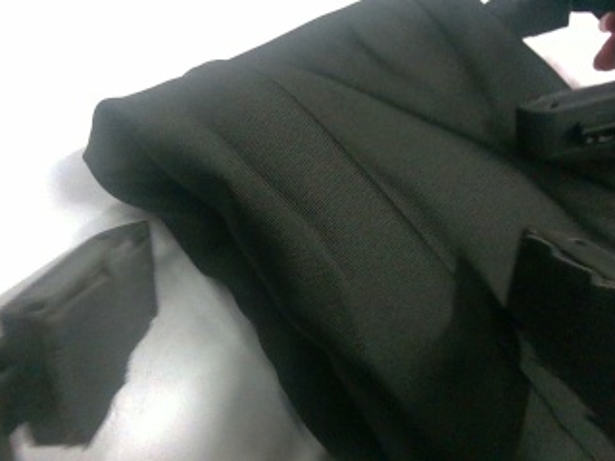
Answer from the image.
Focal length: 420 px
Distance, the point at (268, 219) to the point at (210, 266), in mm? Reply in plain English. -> The point at (210, 266) lies at a distance from the point at (268, 219) of about 21 millimeters.
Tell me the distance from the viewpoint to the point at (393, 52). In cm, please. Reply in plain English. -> The estimated depth of the point at (393, 52) from the camera is 14.8 centimeters.
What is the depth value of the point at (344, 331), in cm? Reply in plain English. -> Relative to the camera, the point at (344, 331) sits at a depth of 8.6 centimeters.
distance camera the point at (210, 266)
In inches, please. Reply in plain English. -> Looking through the camera, the point at (210, 266) is about 3.9 inches away.
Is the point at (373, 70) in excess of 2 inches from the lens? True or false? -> True
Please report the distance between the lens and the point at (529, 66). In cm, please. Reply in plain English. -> Along the camera's viewing axis, the point at (529, 66) is 17.3 centimeters out.
